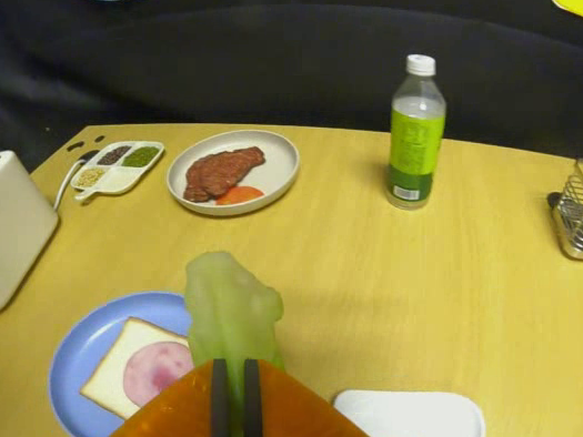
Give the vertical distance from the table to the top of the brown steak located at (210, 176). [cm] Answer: The top of the brown steak located at (210, 176) is 3.3 centimeters above the table.
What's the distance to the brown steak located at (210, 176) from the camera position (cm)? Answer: The image puts the brown steak located at (210, 176) at a depth of 52.0 centimeters.
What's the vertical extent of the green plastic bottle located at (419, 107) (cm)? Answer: In this pose, the height of the green plastic bottle located at (419, 107) is 21.2 centimeters.
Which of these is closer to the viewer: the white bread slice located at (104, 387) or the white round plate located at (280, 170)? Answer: Checking the white bread slice located at (104, 387) against the white round plate located at (280, 170), the one with less depth is the white bread slice.
